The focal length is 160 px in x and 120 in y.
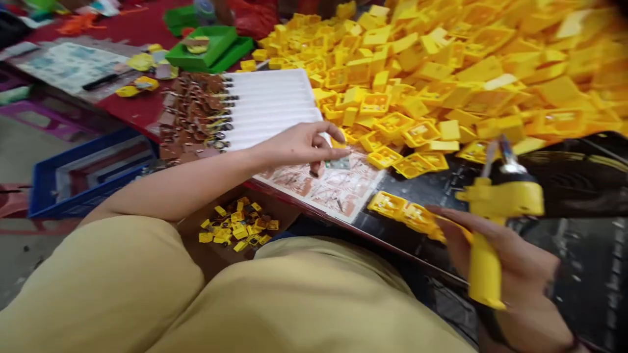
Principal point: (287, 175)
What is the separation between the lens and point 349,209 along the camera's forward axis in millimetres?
275

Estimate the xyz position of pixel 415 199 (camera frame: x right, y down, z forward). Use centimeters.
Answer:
(22.5, 5.5, 27.5)

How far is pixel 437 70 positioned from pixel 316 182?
32.4cm

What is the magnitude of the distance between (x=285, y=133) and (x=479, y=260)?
249mm

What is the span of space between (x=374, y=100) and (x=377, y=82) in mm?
56

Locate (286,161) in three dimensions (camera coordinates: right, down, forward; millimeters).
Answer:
(-2, -21, 178)

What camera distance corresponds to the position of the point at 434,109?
296 millimetres

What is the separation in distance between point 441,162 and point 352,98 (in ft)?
0.74

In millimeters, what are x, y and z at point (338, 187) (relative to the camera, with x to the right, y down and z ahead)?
(95, 31, 296)

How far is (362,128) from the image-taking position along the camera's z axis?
0.34 m

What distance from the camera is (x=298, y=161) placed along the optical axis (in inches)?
7.10

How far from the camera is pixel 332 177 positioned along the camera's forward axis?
12.00 inches

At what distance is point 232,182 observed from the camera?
0.21 metres

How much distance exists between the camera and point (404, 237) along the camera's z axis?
0.825ft

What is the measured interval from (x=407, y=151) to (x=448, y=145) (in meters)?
0.06

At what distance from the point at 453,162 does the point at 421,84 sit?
211 millimetres

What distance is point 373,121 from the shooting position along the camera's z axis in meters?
0.29

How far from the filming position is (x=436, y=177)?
0.945 ft
